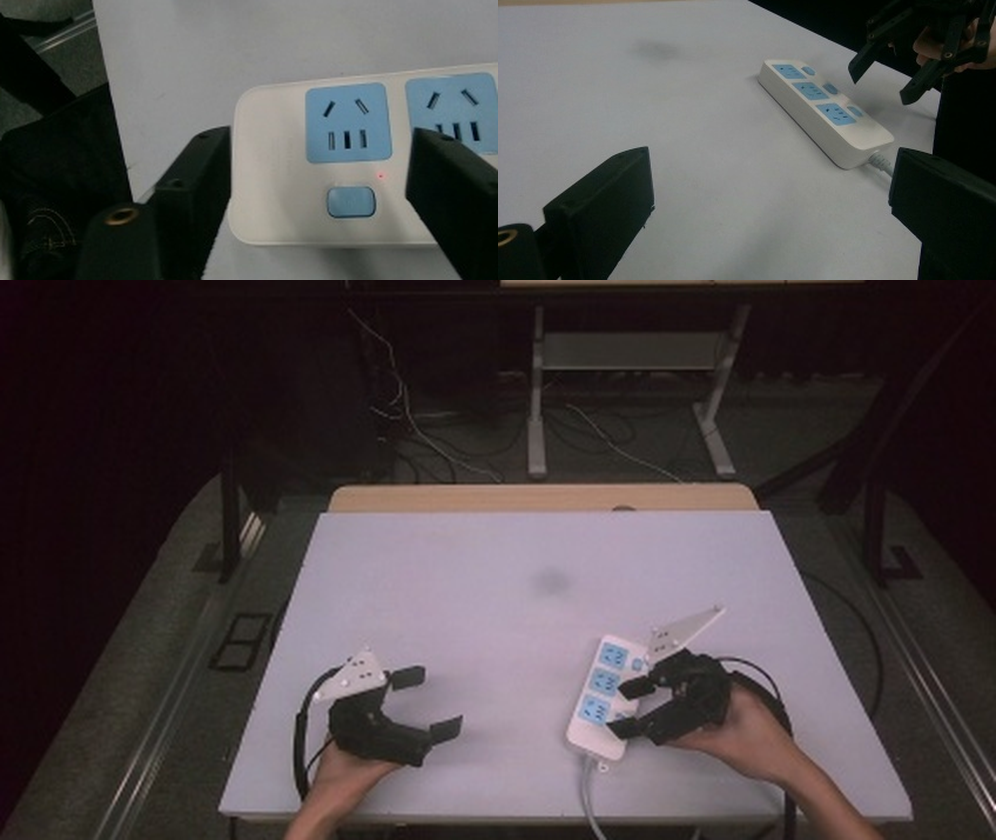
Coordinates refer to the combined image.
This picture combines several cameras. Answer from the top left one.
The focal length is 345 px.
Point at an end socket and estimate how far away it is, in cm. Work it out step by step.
Pixel: (347, 123)
Edges: (305, 125), (387, 121)
Span in the image = sqrt((387 - 305)**2 + (125 - 121)**2) = 82 px
True span ~ 3.4 cm
Distance from the camera = focal length * true span / span in the image = 345 * 3.4 / 82 = 14.3 cm
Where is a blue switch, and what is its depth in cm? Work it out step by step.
Pixel: (350, 201)
Edges: (326, 202), (375, 202)
Span in the image = 375 - 326 = 49 px
True span ~ 1.8 cm
Distance from the camera = focal length * true span / span in the image = 345 * 1.8 / 49 = 12.7 cm
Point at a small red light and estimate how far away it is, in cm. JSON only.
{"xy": [380, 174], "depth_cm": 13.3}
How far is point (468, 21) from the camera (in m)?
0.181
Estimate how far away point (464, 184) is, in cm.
7.2
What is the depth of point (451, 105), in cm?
13.6
